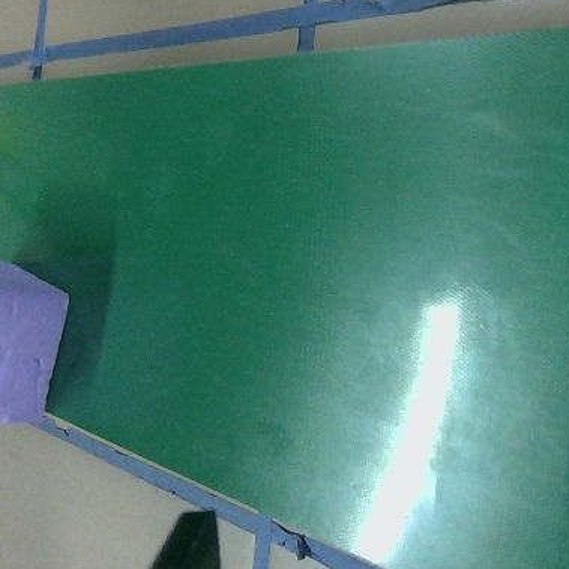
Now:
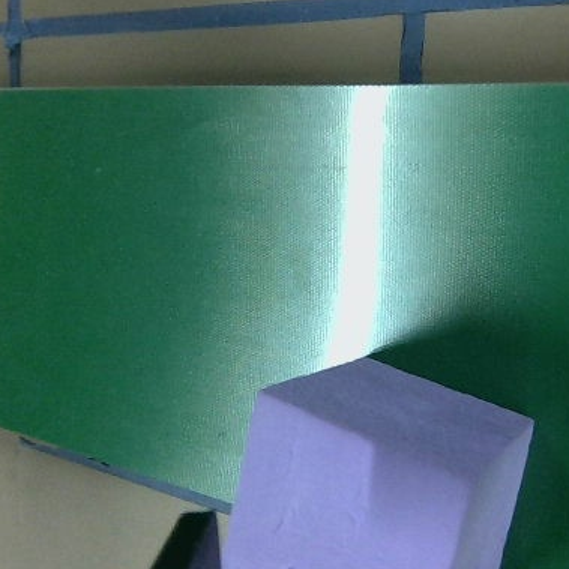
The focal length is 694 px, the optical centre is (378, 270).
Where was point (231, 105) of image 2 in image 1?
[123, 89]
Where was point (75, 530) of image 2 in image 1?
[39, 495]
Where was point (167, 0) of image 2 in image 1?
[140, 25]
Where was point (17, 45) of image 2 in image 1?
[38, 67]
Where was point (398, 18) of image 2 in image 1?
[296, 31]
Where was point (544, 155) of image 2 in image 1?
[317, 114]
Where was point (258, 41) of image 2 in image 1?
[199, 55]
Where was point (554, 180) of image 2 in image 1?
[324, 136]
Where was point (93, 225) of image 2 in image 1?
[31, 195]
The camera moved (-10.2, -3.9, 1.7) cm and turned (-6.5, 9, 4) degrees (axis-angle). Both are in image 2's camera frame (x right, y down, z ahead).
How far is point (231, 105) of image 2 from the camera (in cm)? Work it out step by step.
Match in image 1: (123, 89)
Lens distortion: small
With the camera's turn undone = (123, 89) rotated by (6.5, -9, -4) degrees = (-39, 9)
Disparity in x = -39 − 231 = -270 px
Pixels from centre = -39 − 378 = -417 px
Depth = (focal length × move right − pixels from centre × move ahead) / disparity = (694 × (-10.2) − (-417) × 1.7) / (-270) = (-7078.8 − (-708.9)) / (-270) = -6369.9 / (-270) = 23.6 cm
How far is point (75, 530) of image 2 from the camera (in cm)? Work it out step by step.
Match in image 1: (39, 495)
Lens distortion: small
With the camera's turn undone = (39, 495) rotated by (6.5, -9, -4) degrees = (-78, 455)
Disparity in x = -78 − 75 = -153 px
Pixels from centre = -78 − 378 = -456 px
Depth = (focal length × move right − pixels from centre × move ahead) / disparity = (694 × (-10.2) − (-456) × 1.7) / (-153) = (-7078.8 − (-775.2)) / (-153) = -6303.6 / (-153) = 41.2 cm
